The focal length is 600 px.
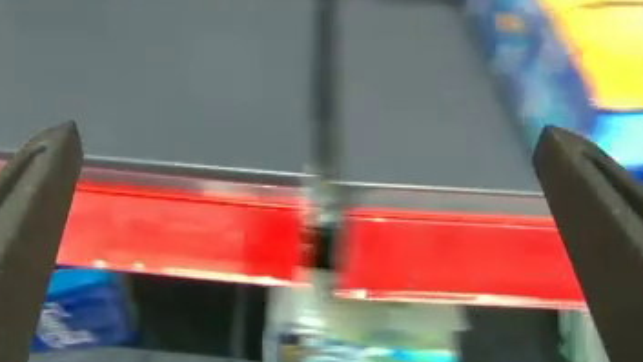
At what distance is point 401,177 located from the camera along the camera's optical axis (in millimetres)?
238

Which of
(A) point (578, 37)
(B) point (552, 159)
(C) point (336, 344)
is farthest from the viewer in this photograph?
(C) point (336, 344)

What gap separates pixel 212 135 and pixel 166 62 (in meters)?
0.052

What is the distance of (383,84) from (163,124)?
0.330 feet

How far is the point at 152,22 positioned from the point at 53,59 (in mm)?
52

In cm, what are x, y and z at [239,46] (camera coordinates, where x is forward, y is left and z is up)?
(28.3, 4.0, 6.5)

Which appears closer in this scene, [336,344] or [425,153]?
[425,153]

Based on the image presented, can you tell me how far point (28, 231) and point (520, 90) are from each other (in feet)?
0.729

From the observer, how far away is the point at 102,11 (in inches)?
11.50

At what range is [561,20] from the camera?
236mm

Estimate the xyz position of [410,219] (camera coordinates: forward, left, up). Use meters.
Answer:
(0.238, -0.034, -0.015)

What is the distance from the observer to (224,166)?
23.5 cm

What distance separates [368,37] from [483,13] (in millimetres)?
56

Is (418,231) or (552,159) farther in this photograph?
(418,231)

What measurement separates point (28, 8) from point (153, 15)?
2.60 inches

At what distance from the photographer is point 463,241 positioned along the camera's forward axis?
24.3cm

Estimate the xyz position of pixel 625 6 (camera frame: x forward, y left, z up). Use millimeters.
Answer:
(242, -118, 68)

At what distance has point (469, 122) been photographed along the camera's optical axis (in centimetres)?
26.2

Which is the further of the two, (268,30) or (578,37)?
(268,30)

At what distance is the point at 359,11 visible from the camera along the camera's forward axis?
0.308 meters

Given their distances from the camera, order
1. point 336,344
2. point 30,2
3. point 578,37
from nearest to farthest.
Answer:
1. point 578,37
2. point 30,2
3. point 336,344

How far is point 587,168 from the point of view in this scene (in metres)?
0.114

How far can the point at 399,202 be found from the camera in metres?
0.236
